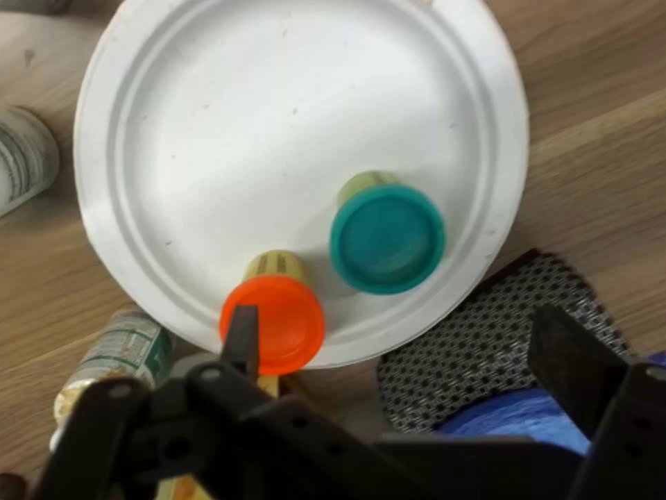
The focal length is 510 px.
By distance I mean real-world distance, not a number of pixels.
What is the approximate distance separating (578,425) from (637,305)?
8.24 inches

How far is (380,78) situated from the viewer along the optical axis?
0.811 feet

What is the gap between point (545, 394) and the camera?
245mm

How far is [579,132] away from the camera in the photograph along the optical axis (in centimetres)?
26.6

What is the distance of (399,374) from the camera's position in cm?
27.9

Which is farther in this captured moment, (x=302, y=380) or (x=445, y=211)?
(x=302, y=380)

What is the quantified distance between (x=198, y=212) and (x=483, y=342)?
16.1 cm

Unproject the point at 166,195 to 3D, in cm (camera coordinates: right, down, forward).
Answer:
(-8.8, -2.9, 26.3)

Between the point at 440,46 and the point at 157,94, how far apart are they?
13.4 cm

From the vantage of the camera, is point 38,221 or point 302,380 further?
point 302,380

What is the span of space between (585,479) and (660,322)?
287mm

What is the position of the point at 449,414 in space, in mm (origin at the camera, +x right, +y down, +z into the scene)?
(58, 82, 258)

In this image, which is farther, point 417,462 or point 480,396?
point 480,396

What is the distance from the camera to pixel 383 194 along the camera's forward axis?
21.4 cm

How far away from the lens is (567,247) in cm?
29.3

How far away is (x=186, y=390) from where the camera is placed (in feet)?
0.360

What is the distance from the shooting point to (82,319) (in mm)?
295

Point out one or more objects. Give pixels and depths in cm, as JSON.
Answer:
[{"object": "white plate", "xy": [284, 126], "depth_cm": 25.4}]
